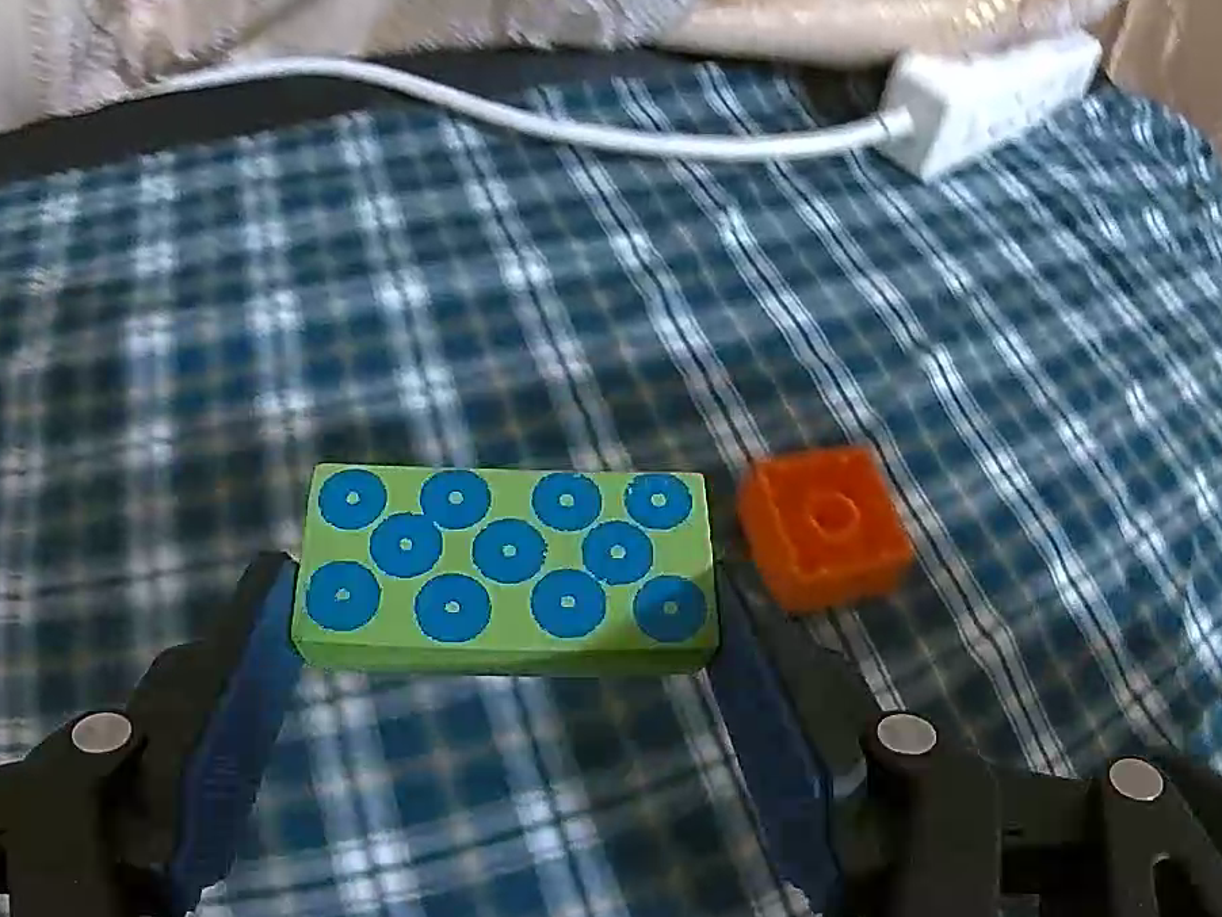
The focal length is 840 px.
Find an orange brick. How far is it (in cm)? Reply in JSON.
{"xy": [824, 530], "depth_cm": 17.4}
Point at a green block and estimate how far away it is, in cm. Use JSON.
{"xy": [426, 566], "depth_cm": 11.3}
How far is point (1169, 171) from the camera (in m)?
0.338
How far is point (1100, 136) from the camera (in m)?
0.351
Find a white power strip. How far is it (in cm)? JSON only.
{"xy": [967, 107], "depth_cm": 28.5}
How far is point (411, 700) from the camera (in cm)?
16.6
